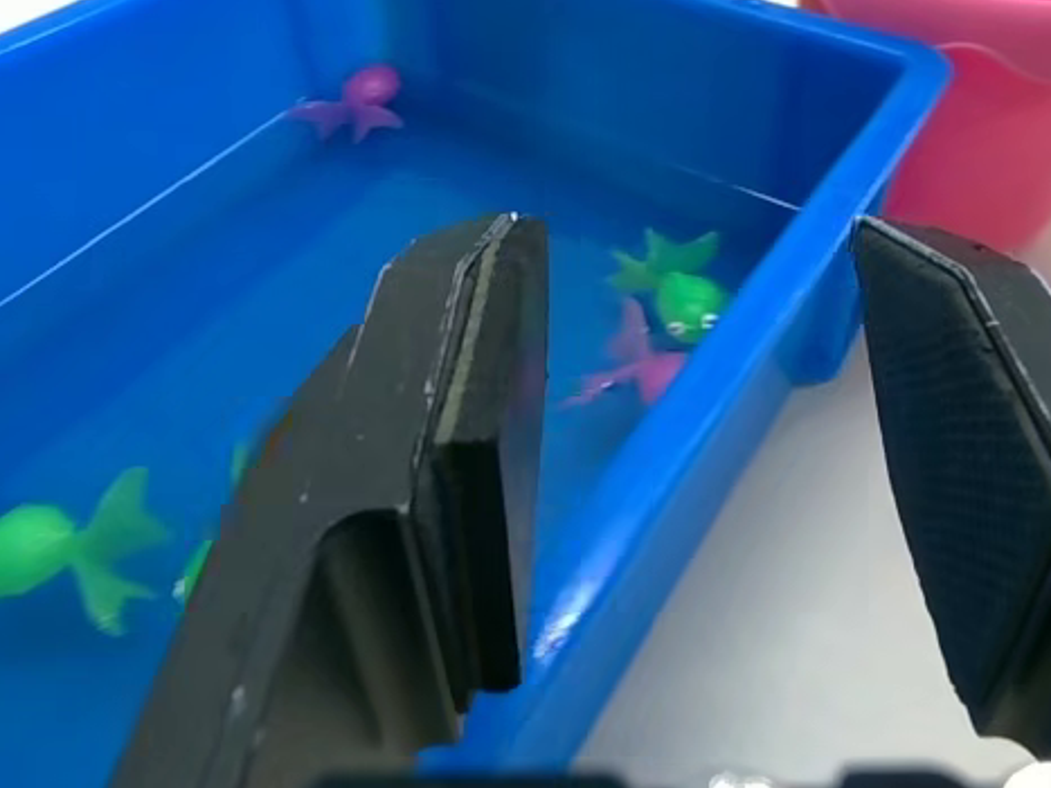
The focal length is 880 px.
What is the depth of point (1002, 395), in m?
0.063
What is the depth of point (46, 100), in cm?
20.8
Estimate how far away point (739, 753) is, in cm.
15.9
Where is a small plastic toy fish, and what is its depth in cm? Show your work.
Pixel: (689, 300)
Opposite edges: (613, 285), (720, 288)
Span in the image = √((720 - 613)² + (288 - 285)²) = 107 px
True span ≈ 3.0 cm
Distance = focal length · true span / span in the image = 880 · 3.0 / 107 = 24.7 cm
